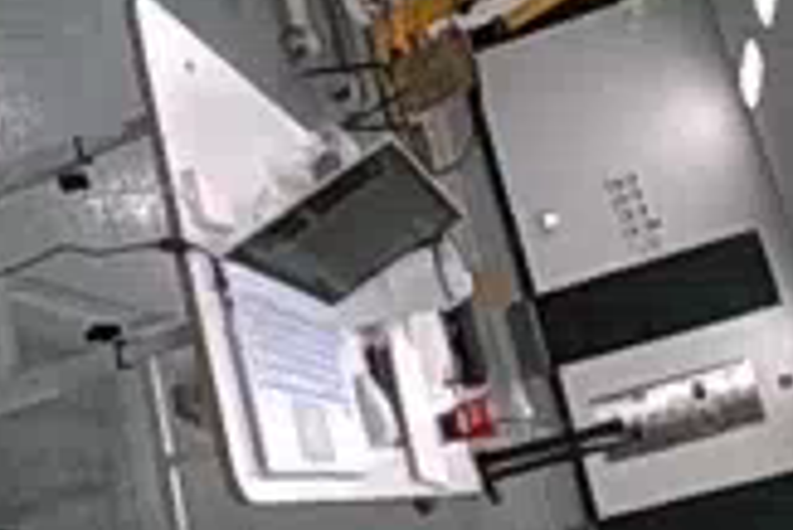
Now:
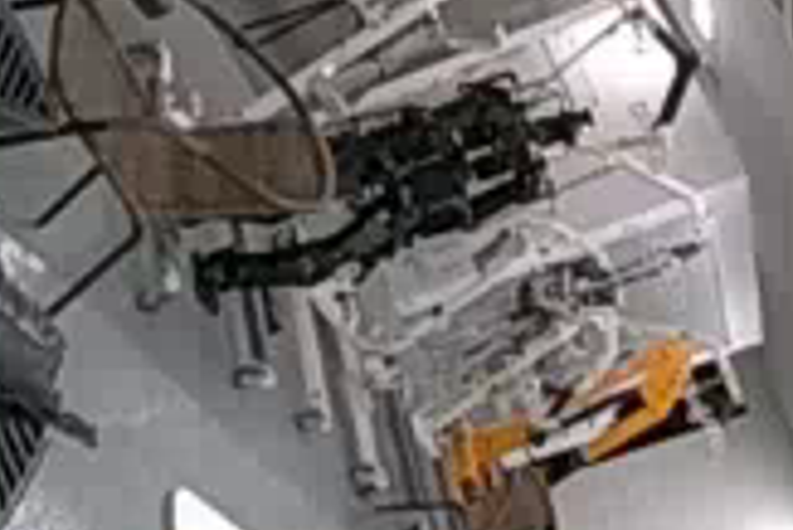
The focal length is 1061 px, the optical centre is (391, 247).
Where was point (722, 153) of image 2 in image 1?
out of view
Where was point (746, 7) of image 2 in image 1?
out of view
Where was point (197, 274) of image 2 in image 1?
out of view
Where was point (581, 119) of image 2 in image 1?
out of view
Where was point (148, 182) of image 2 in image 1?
out of view
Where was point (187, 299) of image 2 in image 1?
out of view
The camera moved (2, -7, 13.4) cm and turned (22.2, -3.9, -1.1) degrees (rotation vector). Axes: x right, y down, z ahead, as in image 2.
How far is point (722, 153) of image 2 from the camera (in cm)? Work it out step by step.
In image 1: out of view, so can't triangulate
Depth by eye ≈ 739.6 cm
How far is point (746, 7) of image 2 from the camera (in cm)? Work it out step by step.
In image 1: out of view, so can't triangulate
Depth by eye ≈ 625.8 cm
